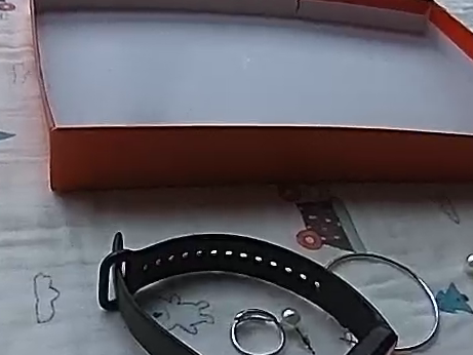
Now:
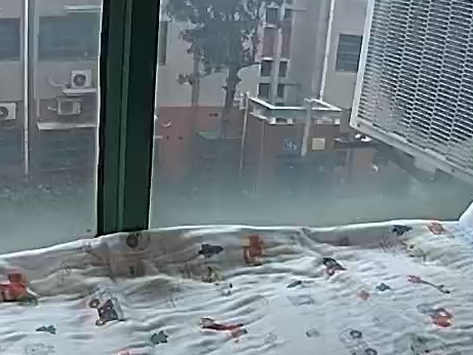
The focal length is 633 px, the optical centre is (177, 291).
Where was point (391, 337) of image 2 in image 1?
[460, 4]
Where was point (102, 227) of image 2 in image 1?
out of view
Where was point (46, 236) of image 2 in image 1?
out of view
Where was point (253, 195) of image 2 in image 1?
out of view
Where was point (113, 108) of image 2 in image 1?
out of view
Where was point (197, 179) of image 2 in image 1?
out of view
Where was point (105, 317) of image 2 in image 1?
out of view
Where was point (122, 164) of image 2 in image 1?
out of view
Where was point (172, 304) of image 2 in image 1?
out of view
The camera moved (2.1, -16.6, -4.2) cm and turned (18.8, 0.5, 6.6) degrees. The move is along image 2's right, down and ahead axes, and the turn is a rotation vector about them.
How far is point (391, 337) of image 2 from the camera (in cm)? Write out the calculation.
Match in image 1: (460, 4)
Lens distortion: too large to triangulate
Depth by eye ≈ 62.2 cm
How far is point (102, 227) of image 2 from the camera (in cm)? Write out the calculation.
Match in image 1: out of view, so can't triangulate
Depth by eye ≈ 69.3 cm
